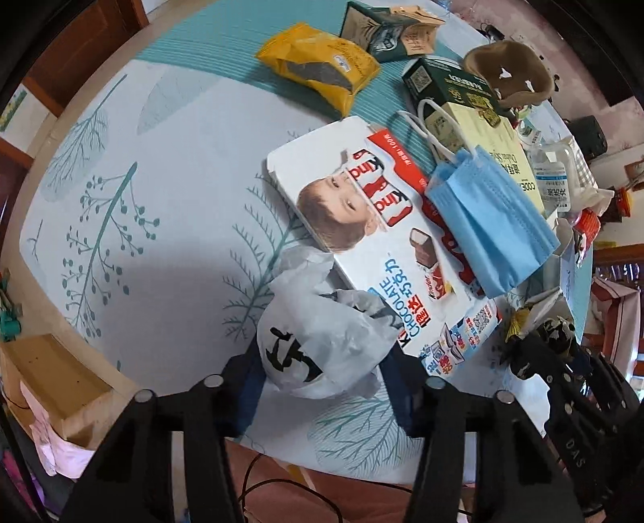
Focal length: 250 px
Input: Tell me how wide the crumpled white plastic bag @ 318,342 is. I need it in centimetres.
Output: 4.7 centimetres
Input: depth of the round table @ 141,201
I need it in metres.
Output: 0.119 metres
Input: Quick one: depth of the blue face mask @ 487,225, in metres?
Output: 0.116 metres
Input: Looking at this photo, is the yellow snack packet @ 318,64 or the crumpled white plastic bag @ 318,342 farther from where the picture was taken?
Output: The yellow snack packet
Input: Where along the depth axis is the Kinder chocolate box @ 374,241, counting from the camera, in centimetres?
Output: 12.7 centimetres
